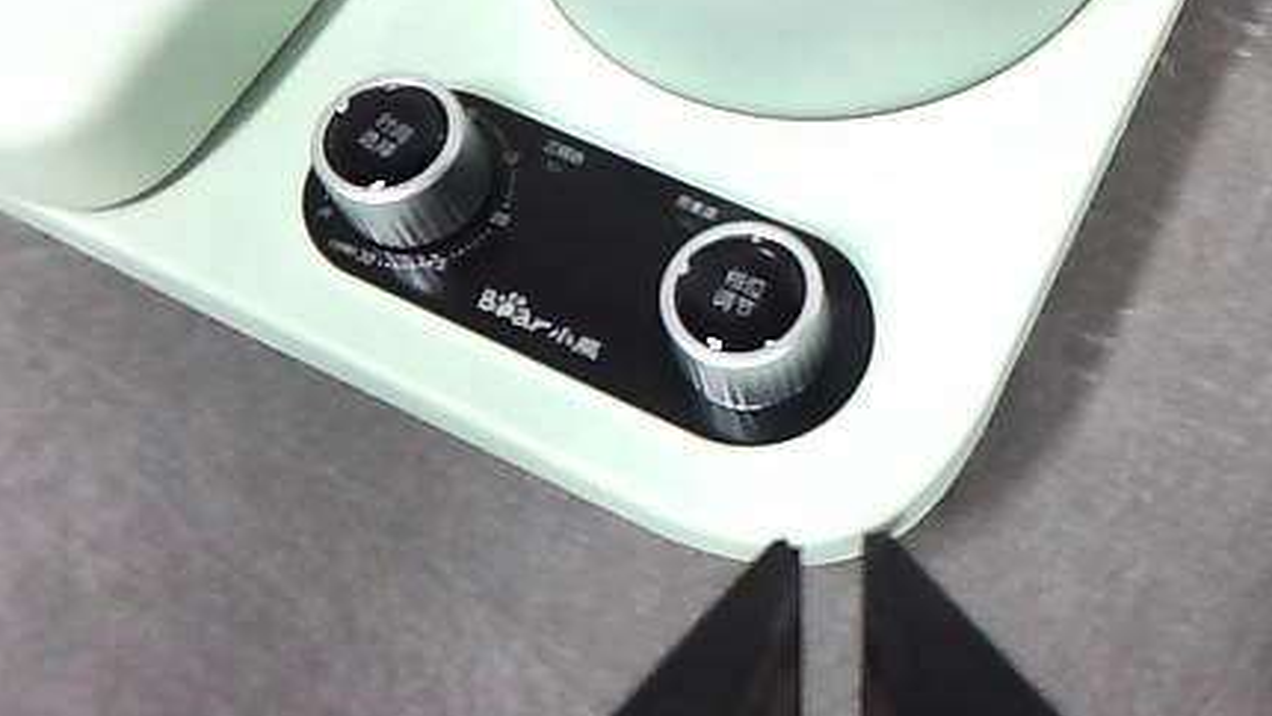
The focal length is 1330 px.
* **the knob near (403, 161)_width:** 1.2 in
